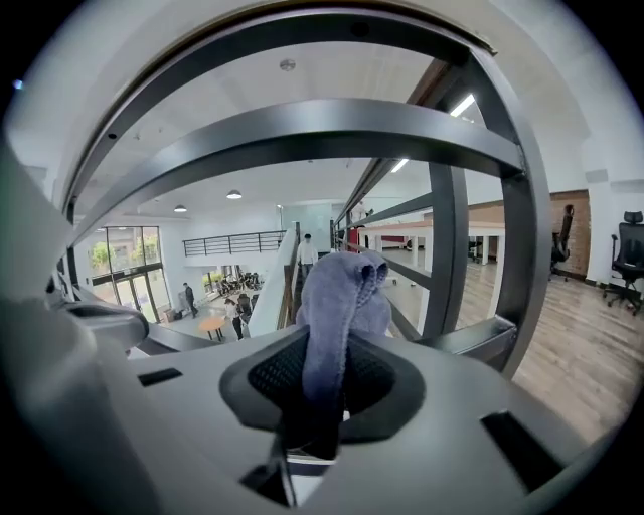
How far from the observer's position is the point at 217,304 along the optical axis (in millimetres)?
7464

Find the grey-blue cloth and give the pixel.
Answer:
(337, 286)

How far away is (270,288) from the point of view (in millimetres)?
3134

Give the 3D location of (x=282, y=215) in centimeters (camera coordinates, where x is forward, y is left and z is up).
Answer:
(772.6, 215.6, 201.8)

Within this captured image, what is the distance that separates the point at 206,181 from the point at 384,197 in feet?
25.991

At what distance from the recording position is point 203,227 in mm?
6444

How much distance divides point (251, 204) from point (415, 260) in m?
6.769

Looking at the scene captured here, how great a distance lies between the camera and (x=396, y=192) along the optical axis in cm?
571.5

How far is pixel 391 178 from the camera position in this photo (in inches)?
221.28

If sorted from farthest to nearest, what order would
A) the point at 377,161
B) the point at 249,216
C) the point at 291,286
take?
the point at 249,216, the point at 291,286, the point at 377,161

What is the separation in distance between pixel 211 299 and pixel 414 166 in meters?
12.583

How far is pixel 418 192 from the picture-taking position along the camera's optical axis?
5.486 metres

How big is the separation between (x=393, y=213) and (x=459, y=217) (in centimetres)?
30.5

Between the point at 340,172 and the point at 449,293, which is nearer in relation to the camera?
the point at 449,293

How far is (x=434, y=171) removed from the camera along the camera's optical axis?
9.97 inches

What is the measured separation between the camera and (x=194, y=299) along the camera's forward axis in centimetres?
679.6

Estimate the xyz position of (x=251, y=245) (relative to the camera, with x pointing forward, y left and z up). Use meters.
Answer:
(6.475, 3.254, 0.366)

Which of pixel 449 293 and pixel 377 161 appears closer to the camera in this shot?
pixel 449 293
